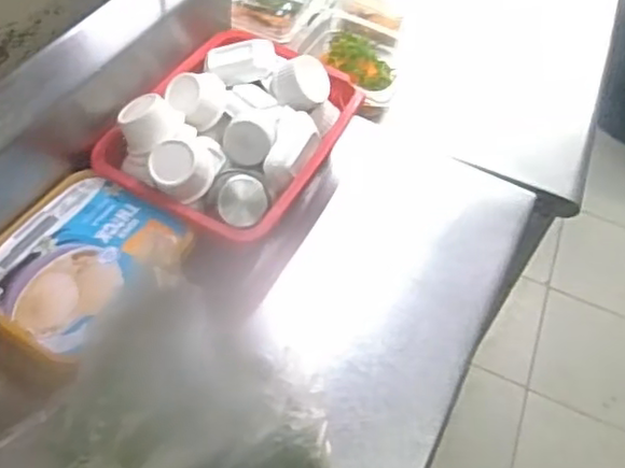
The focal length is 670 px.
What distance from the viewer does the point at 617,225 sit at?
1.815 m

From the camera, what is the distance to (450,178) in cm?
86.0

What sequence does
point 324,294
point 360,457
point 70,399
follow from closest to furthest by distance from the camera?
point 70,399
point 360,457
point 324,294

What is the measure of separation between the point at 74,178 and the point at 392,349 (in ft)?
1.252

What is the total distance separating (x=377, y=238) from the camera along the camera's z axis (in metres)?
0.808

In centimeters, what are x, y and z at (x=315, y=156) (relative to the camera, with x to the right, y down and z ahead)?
(0.2, -8.8, 74.2)

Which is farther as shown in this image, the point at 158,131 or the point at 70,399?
the point at 158,131

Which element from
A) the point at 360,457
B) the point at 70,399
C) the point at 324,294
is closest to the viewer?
the point at 70,399

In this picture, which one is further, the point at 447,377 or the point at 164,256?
the point at 447,377

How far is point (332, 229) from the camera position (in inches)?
31.86

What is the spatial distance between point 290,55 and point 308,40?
177 mm

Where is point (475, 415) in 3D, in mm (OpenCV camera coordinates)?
(336, 371, 1486)

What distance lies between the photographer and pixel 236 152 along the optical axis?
0.741m

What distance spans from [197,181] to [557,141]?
0.558 meters

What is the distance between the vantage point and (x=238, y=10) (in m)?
0.985

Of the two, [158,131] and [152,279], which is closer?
[152,279]

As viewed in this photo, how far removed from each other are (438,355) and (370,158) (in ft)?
0.927

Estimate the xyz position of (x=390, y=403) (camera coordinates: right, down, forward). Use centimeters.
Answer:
(7.4, 16.0, 68.1)

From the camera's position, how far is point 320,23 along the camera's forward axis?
3.194 ft

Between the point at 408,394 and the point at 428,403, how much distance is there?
0.065ft

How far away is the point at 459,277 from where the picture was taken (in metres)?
0.773

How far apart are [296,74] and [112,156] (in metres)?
0.232

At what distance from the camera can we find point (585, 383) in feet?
5.140
